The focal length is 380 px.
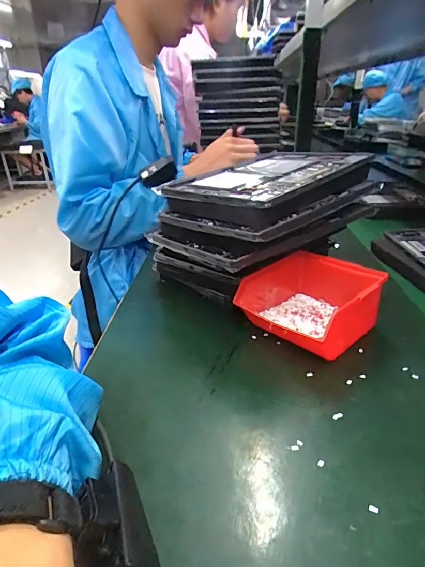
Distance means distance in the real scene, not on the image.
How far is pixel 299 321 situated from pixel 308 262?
0.270 ft

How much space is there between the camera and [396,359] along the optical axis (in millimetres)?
399

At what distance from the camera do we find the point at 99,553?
19.4cm

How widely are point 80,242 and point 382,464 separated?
626 millimetres

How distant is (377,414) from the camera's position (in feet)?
1.108

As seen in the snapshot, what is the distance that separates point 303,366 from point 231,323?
0.401ft

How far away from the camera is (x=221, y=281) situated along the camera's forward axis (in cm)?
47.3

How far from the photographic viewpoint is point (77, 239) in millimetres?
732

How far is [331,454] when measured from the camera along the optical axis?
29.8 cm

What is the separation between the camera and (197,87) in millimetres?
1240

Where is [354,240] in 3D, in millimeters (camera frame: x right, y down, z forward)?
(252, -77, 680)

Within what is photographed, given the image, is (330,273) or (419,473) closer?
(419,473)

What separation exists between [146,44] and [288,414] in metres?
0.784

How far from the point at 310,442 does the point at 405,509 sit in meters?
0.076

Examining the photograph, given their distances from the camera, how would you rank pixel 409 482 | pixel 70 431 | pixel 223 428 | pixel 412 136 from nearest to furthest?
pixel 70 431 → pixel 409 482 → pixel 223 428 → pixel 412 136

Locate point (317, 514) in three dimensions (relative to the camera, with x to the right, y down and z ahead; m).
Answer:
(0.071, 0.156, 0.259)

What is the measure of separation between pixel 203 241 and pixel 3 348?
0.228 metres

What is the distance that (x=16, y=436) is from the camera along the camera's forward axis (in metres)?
0.214

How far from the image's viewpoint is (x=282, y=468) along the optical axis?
291 millimetres

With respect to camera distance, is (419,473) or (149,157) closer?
(419,473)

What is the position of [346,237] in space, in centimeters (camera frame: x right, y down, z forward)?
(24.0, -8.2, 68.5)

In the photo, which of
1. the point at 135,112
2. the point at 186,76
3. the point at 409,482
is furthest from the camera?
the point at 186,76

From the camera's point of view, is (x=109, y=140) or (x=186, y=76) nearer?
(x=109, y=140)
